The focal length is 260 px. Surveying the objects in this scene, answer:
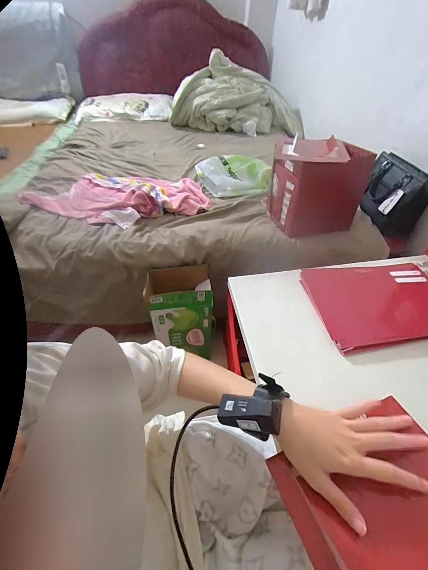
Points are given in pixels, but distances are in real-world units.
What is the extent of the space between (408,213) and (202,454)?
0.96 metres

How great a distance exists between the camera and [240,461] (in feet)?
1.28

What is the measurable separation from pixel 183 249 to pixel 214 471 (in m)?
0.57

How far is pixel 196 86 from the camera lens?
5.231ft

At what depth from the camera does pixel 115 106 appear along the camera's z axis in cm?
180.1

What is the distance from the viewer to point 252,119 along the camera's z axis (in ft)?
5.08

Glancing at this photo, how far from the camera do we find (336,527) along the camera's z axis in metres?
0.26

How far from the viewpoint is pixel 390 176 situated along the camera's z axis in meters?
0.91

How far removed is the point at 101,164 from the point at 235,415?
136.7cm

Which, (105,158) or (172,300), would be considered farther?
(105,158)

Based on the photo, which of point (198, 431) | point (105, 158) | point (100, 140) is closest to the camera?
point (198, 431)

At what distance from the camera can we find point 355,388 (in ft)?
1.28

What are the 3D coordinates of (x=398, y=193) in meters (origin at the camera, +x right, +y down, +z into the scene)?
(0.617, -0.308, 0.857)

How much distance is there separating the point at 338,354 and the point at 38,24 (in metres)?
2.56

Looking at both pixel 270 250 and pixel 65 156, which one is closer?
pixel 270 250

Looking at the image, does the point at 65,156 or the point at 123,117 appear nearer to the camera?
the point at 65,156

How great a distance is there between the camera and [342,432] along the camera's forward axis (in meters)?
0.29

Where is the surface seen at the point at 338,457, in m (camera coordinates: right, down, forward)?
(0.133, 0.184, 0.274)

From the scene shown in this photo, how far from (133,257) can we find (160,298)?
17.3 centimetres

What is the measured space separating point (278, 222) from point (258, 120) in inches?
40.42

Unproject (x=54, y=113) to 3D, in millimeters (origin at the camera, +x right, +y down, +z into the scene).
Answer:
(-1126, -1215, 1811)

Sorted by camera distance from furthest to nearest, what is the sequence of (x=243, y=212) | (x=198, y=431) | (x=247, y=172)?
(x=247, y=172), (x=243, y=212), (x=198, y=431)

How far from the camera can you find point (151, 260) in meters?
0.79
